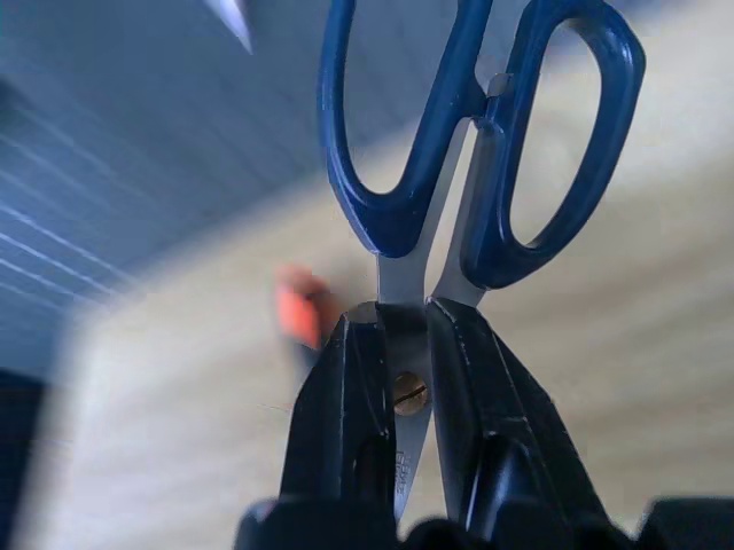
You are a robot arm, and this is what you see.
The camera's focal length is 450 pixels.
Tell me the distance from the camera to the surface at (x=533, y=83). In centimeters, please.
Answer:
The depth is 10.1 cm.
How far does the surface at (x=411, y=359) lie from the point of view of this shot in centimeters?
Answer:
Close to 10.1 cm.
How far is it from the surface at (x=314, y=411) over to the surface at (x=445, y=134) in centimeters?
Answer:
6.5 cm or so.
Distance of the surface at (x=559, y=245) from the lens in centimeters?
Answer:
Close to 10.9 cm.
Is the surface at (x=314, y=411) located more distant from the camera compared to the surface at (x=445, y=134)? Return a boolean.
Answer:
False
